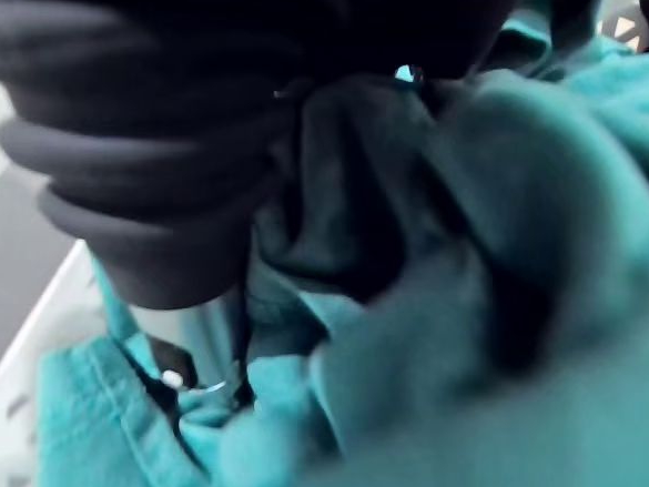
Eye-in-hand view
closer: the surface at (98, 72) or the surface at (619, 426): the surface at (98, 72)
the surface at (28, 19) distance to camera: 66 millimeters
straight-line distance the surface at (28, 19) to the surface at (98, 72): 15 millimeters
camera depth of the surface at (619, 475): 90 millimeters
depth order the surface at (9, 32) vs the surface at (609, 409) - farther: the surface at (609, 409)
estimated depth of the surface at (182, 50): 72 millimeters
